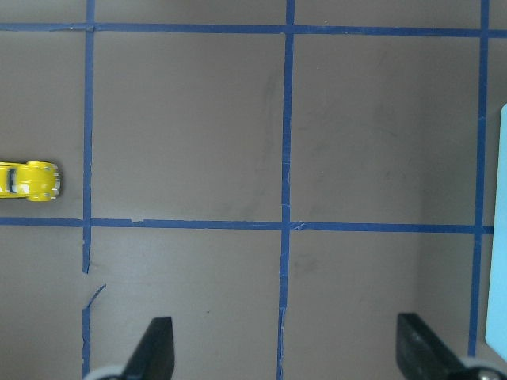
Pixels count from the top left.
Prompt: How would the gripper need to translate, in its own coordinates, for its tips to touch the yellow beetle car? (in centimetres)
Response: 27.3cm to the left, 3.7cm up, 27.5cm forward

